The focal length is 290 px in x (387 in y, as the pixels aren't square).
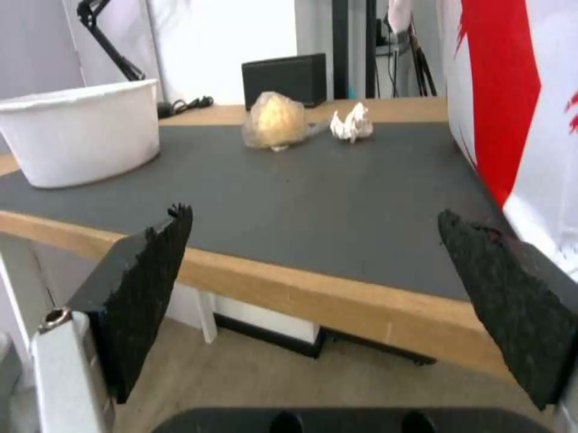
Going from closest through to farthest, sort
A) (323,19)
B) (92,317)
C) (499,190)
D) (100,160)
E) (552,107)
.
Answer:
(92,317) → (552,107) → (499,190) → (100,160) → (323,19)

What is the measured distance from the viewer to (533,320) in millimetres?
78

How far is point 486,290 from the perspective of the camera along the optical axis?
0.311 feet

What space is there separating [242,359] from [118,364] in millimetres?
1253

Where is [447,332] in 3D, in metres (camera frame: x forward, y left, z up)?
(0.169, -0.089, -0.050)

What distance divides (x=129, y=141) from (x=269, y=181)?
0.753 ft

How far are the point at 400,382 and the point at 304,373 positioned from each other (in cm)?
35.2

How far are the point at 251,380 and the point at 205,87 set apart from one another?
84.4 centimetres

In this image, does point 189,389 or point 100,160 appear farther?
point 189,389

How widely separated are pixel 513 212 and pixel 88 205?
431 millimetres

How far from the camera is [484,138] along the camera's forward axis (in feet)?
0.678

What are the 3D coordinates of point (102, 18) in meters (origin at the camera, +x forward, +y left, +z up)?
(1.086, 0.702, 0.546)

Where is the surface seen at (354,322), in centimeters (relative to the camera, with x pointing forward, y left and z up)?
(19.6, -4.1, -5.3)

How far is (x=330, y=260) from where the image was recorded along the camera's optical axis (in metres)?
0.225

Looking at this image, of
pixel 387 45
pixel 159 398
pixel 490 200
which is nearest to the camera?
pixel 490 200

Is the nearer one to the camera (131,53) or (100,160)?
(100,160)

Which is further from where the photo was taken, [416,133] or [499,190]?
[416,133]

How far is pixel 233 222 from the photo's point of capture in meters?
0.291

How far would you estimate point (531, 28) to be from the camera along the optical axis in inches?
6.33

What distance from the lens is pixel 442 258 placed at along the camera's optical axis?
21.0 cm

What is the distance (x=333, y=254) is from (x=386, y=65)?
1826 millimetres

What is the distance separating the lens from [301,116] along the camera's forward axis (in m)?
0.469

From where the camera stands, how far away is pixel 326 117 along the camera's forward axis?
0.637 m
